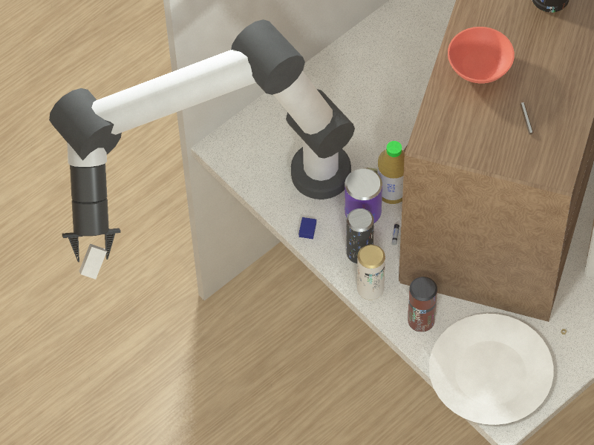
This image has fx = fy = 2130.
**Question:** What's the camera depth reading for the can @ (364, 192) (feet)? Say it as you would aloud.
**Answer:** fourteen feet

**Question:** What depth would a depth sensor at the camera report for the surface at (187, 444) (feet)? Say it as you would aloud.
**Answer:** sixteen feet

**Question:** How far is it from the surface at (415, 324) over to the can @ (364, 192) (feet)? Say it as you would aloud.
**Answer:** one foot

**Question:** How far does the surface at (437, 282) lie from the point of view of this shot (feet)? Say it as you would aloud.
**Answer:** fourteen feet

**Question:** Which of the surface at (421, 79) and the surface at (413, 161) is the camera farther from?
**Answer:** the surface at (421, 79)

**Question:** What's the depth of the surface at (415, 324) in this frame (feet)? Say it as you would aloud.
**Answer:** fourteen feet

